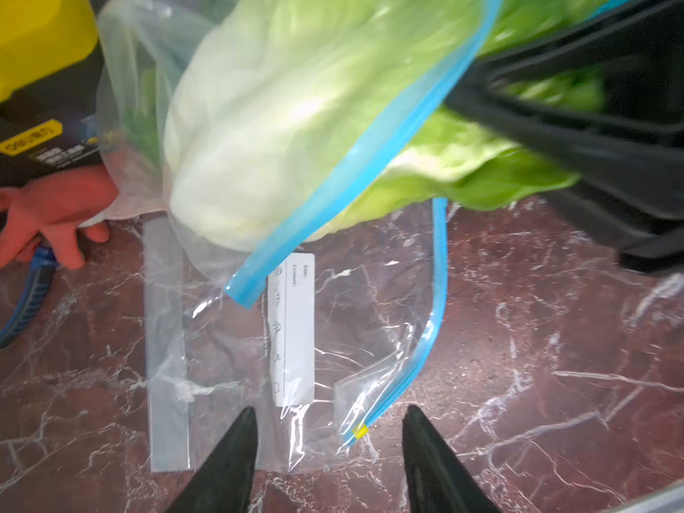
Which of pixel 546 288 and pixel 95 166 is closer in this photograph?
pixel 95 166

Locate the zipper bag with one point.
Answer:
(133, 88)

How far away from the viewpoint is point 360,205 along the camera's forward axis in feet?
0.38

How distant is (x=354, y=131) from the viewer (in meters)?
0.10

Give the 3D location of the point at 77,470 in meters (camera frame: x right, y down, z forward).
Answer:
(-0.278, 0.210, 0.288)

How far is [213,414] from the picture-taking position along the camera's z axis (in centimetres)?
29.6

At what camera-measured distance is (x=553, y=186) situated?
0.325 feet

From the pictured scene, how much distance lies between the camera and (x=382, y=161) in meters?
0.09

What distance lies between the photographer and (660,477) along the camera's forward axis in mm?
311

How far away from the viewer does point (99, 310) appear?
0.29 meters

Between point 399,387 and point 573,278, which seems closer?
point 399,387

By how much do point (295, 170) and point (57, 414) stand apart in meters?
0.38

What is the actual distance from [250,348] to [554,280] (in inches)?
13.01

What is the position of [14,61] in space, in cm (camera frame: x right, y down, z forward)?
(-19.1, -10.6, 15.8)

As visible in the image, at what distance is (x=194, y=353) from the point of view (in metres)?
0.30

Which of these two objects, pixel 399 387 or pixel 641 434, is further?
pixel 641 434

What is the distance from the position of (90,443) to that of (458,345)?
39.8cm

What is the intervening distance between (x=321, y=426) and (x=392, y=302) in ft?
0.47
